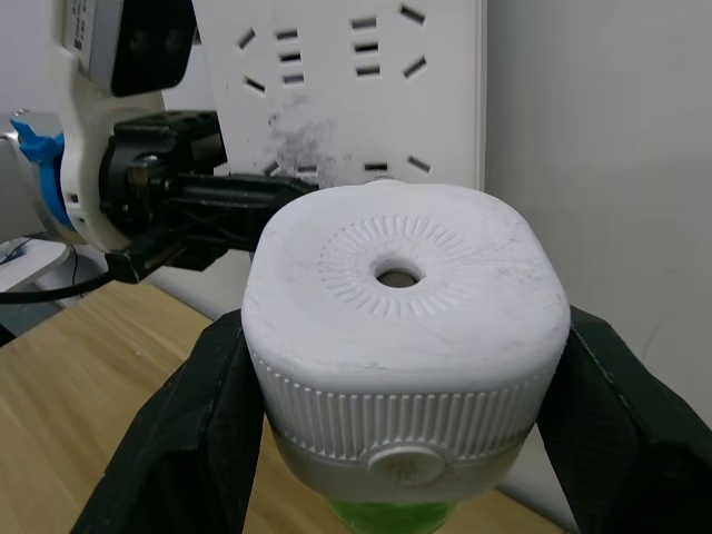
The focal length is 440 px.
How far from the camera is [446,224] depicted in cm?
9.0

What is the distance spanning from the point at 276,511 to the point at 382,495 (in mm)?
272

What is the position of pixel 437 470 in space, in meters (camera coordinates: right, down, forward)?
(0.013, 0.033, 0.072)

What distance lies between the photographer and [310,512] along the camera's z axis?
305 mm

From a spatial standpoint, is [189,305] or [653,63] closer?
[653,63]

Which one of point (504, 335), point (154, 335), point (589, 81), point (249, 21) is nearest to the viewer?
point (504, 335)

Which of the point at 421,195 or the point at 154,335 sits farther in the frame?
the point at 154,335

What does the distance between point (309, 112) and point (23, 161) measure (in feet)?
0.402

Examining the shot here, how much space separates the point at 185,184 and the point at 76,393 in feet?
1.276

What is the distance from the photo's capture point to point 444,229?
0.089 m

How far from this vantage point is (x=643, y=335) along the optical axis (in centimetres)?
19.2

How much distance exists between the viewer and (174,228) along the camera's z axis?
0.153 m

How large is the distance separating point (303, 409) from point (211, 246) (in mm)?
101

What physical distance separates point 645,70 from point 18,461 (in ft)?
1.676

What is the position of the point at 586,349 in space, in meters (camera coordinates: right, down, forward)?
(0.038, 0.013, 0.072)

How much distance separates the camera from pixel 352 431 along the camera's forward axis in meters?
0.068

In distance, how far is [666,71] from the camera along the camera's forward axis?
13.9 cm

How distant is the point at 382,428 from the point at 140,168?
0.409 feet

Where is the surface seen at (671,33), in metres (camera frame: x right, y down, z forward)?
(0.098, -0.073, 0.134)

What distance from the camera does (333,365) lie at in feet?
0.207

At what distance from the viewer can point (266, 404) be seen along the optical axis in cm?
7.9

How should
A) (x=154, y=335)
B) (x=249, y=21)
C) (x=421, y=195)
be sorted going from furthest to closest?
1. (x=154, y=335)
2. (x=249, y=21)
3. (x=421, y=195)

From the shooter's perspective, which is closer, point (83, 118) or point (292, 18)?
point (292, 18)
